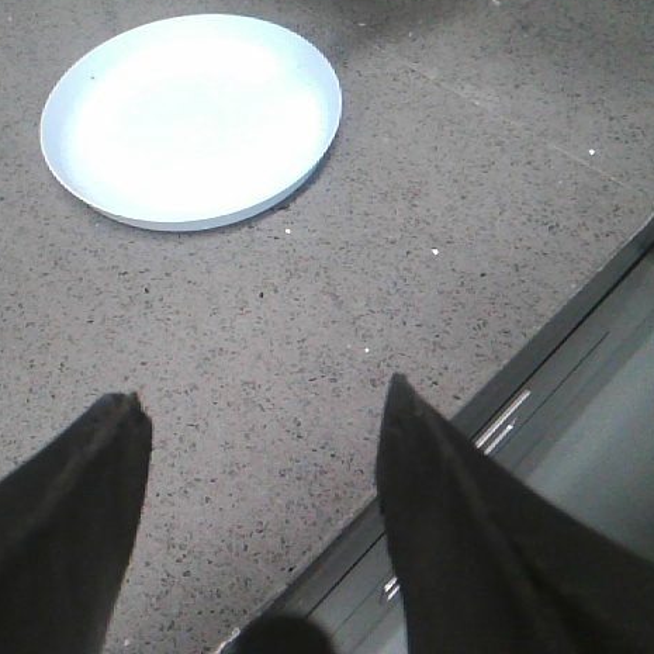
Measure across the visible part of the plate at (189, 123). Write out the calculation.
Physical size ~ 18.0 cm
Edges: (41, 122), (338, 122)
Size in pixels = 338 - 41 = 297 px
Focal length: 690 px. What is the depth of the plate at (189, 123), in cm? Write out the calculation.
Depth = focal length * physical size / size in pixels = 690 * 18.0 / 297 = 41.8 cm
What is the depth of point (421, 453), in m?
0.10
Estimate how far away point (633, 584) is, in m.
0.07
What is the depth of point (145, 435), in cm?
11.9
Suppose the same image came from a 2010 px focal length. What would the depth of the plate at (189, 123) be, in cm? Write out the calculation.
Depth = focal length * physical size / size in pixels = 2010 * 18.0 / 297 = 121.8 cm
